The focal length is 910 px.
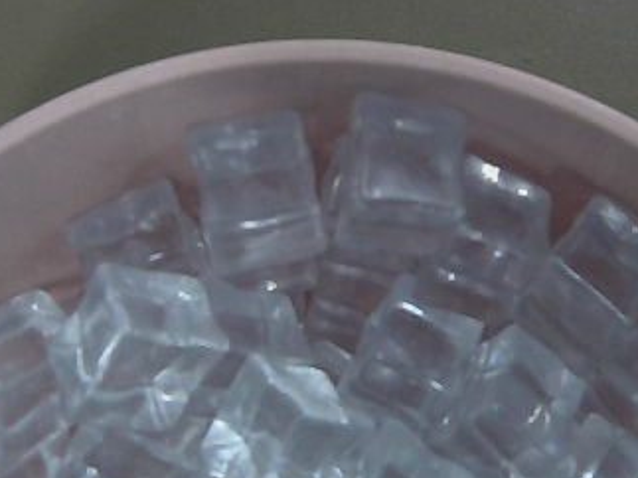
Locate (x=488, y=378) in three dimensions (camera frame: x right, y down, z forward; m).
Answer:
(0.033, 0.027, 0.180)

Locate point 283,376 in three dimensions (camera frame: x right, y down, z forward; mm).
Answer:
(-7, 26, 183)

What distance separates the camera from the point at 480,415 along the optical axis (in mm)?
180

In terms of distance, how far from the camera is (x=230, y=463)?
0.601ft

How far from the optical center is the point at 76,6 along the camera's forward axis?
0.848ft

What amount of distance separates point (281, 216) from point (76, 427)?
0.188ft

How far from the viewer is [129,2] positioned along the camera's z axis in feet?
0.84

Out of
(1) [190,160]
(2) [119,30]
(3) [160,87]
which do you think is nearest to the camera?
(3) [160,87]

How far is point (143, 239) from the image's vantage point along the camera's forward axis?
7.28 inches

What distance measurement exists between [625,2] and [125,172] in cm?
13.8

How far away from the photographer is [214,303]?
18.5 centimetres

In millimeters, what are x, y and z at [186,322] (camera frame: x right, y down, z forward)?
(-25, 16, 181)

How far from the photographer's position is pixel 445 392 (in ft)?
0.60

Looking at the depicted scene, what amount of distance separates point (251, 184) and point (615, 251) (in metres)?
0.07

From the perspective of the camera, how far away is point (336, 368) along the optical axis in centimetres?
19.0

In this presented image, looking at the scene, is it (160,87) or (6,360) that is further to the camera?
(6,360)

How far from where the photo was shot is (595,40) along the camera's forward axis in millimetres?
233

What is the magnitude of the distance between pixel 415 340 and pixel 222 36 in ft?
0.36

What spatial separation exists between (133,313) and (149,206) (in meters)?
0.02

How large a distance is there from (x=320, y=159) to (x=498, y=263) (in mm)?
39

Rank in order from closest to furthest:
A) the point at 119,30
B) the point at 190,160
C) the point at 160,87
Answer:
the point at 160,87 < the point at 190,160 < the point at 119,30

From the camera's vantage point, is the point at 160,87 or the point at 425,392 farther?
the point at 425,392

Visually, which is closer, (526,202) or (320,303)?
(526,202)
